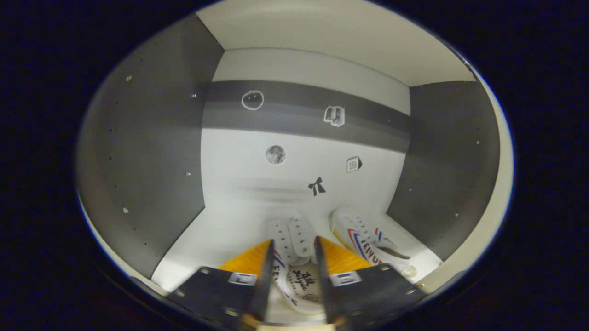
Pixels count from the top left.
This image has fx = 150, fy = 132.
[INFO] shoe cabinet position in the image: <221, 230>
